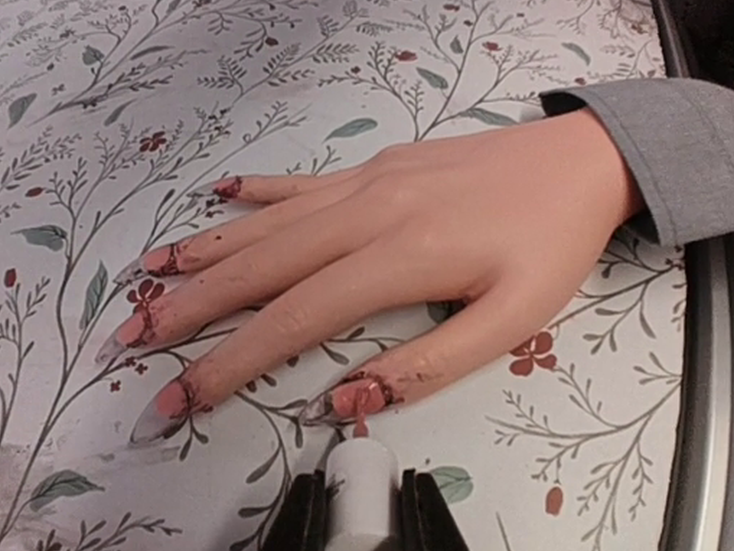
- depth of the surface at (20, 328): 5.9 inches
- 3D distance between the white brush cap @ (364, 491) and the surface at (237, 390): 2.3 inches
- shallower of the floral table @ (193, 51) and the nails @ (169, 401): The nails
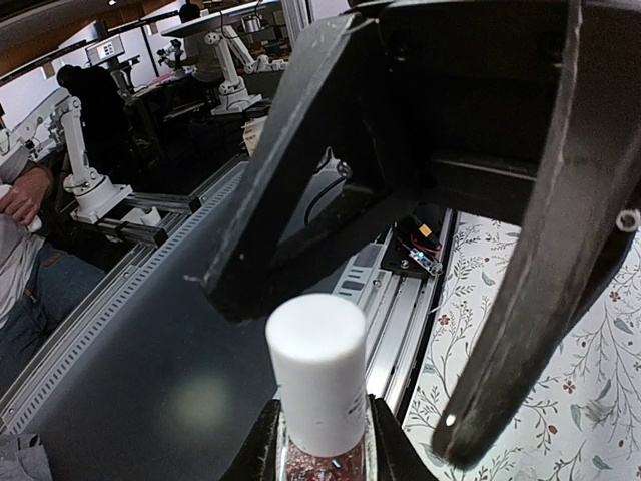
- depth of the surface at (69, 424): 13.1 inches
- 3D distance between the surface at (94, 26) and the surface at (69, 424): 137.5 inches
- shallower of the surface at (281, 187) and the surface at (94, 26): The surface at (281, 187)
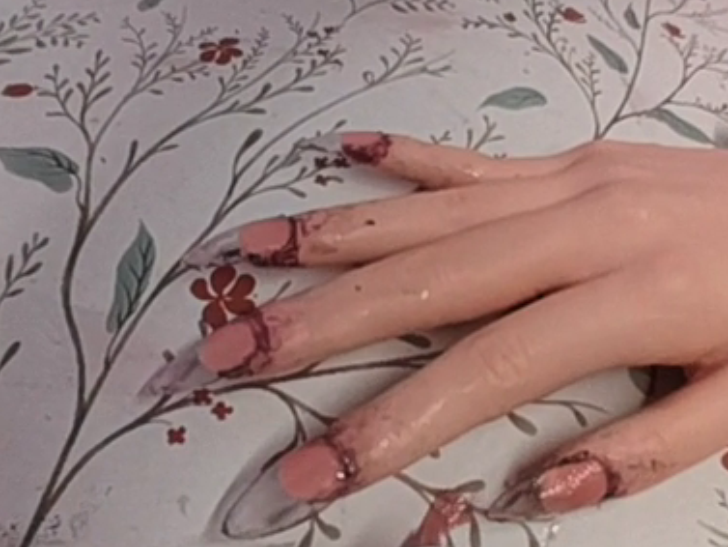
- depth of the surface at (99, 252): 5.7 inches
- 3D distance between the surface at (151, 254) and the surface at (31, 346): 1.4 inches
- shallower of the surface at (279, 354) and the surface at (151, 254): The surface at (279, 354)
